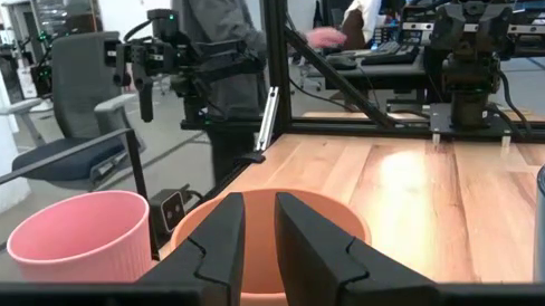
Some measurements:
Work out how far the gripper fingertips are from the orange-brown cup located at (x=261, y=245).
The fingertips are 9.7 cm from the orange-brown cup located at (x=261, y=245).
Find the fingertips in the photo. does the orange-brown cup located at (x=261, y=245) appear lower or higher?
In the photo, the orange-brown cup located at (x=261, y=245) appears lower than the fingertips.
